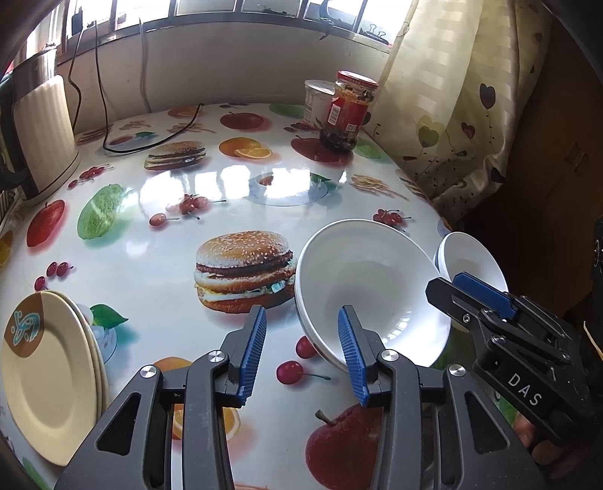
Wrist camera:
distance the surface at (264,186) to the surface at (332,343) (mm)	204
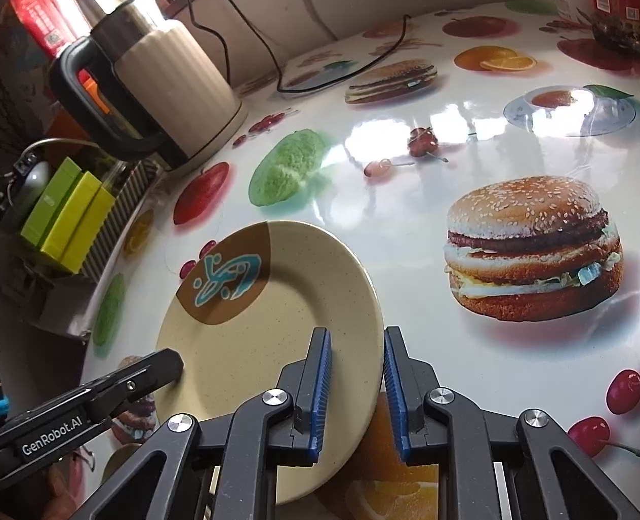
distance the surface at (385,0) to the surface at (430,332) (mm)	489
